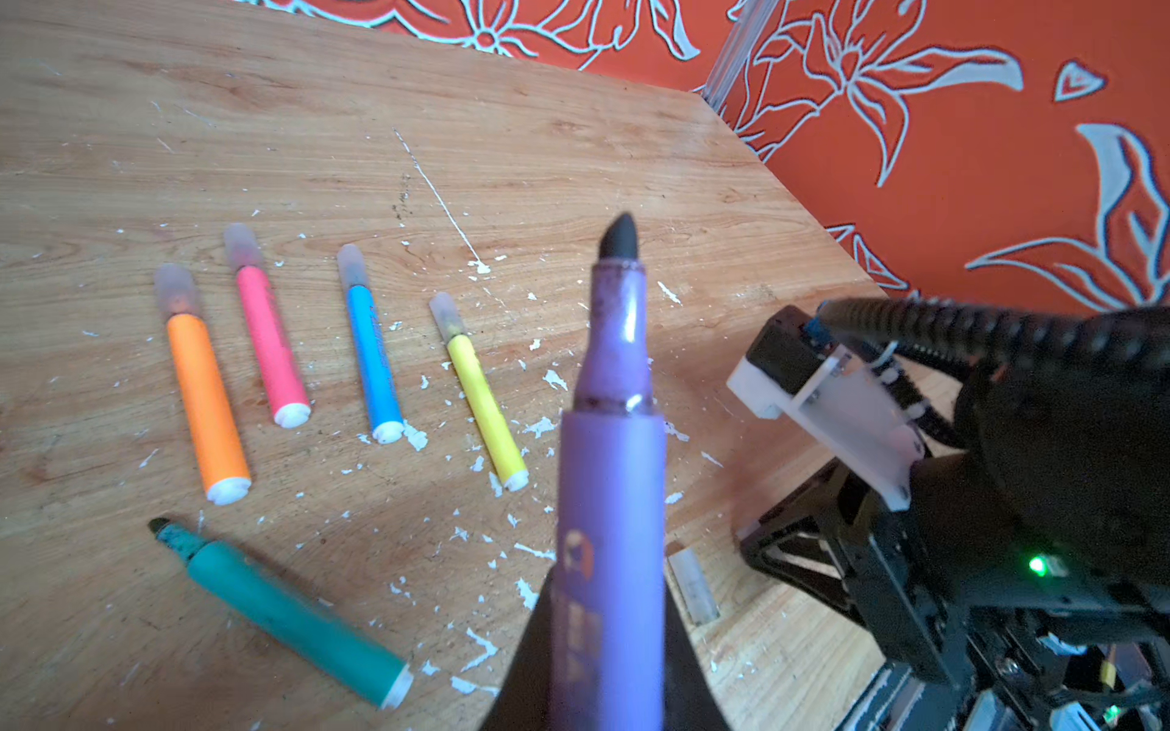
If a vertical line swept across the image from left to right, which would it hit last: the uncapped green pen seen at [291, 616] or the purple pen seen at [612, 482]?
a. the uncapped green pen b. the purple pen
b

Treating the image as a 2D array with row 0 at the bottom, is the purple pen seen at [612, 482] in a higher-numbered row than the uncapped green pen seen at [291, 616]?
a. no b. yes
b

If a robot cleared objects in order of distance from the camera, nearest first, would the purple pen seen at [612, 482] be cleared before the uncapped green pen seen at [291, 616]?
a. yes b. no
a

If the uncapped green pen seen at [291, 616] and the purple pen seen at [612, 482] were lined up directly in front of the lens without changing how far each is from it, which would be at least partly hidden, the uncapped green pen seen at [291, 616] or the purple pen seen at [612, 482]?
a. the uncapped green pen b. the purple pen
a

